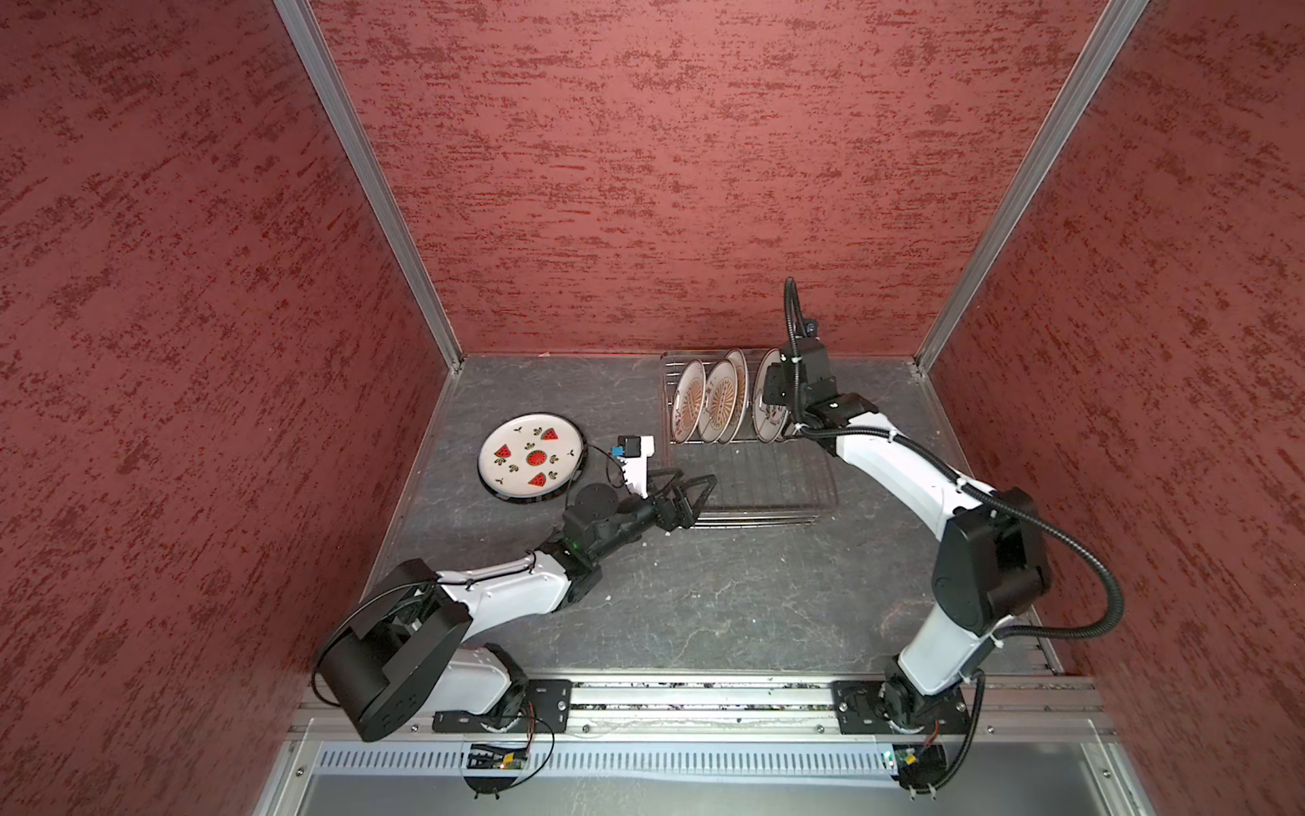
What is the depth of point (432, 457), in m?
1.058
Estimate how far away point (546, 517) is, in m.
0.960
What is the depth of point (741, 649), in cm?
81.4
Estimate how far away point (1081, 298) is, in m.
0.818
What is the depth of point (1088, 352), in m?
0.799
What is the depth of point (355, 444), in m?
0.880
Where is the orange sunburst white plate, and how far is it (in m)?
(687, 405), 1.093 m
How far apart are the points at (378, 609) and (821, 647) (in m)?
0.668
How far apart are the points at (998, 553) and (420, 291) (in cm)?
114.0
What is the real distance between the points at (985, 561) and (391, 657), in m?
0.548
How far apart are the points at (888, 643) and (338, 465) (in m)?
0.975
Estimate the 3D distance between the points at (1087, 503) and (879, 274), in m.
0.579
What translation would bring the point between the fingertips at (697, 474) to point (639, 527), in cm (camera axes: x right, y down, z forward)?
-8.7, 6.6, -7.7
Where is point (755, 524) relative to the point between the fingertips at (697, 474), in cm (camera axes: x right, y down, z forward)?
12.1, 11.8, 15.2
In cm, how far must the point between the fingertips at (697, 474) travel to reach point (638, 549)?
23.1
